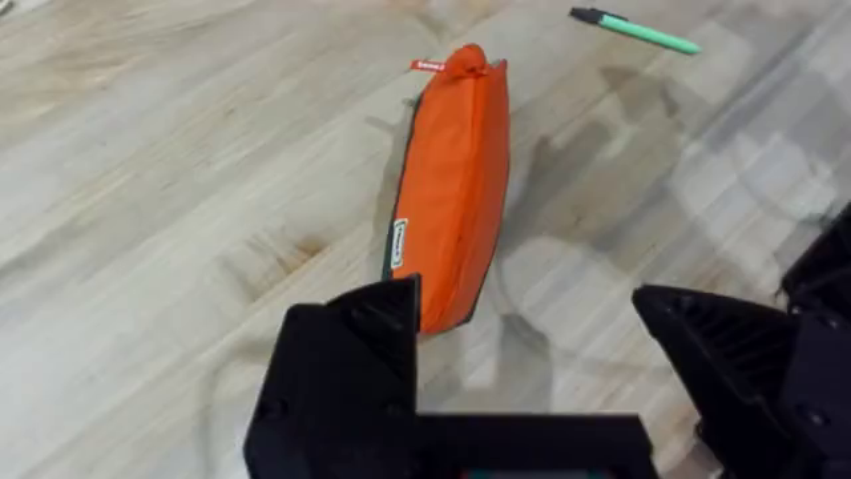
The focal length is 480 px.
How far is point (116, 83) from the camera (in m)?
0.412
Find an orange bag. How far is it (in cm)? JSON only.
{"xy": [447, 214], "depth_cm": 33.5}
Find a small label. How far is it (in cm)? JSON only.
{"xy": [396, 248], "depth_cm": 36.8}
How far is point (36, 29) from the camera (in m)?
0.412
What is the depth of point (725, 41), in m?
0.530
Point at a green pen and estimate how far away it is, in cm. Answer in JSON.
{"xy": [669, 40], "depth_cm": 51.1}
